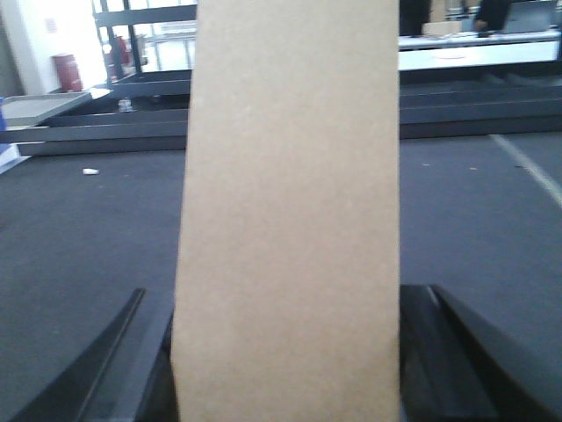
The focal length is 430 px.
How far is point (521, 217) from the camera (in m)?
0.724
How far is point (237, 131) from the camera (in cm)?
9.7
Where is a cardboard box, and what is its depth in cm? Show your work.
Pixel: (286, 220)
Endpoints: (182, 211), (399, 211)
Span in pixels = 399 - 182 = 217 px
Physical span ~ 4.8 cm
Distance from the camera = focal length * physical span / span in pixels = 430 * 4.8 / 217 = 9.5 cm
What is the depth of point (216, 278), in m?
0.094
